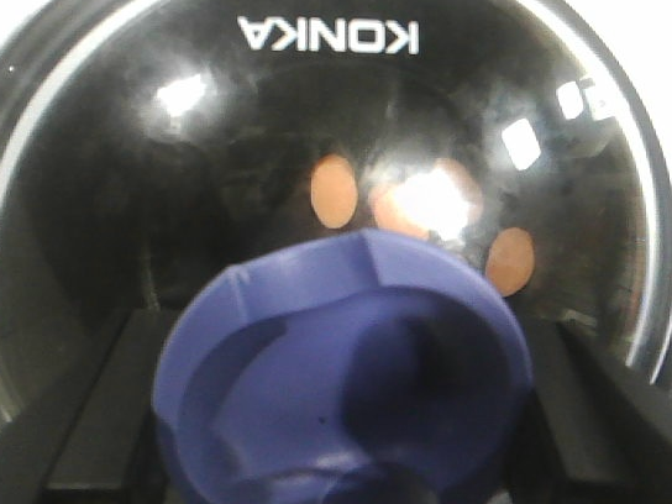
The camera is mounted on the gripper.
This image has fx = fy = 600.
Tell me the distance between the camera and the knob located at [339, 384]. around 8.9 cm
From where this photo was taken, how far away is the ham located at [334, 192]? around 19.4 cm
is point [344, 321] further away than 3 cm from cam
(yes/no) yes
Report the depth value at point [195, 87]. around 15.7 cm
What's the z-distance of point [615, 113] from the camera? around 14.4 cm
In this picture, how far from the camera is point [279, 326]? around 8.3 cm
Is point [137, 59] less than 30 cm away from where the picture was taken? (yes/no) yes
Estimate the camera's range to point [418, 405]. around 9.1 cm
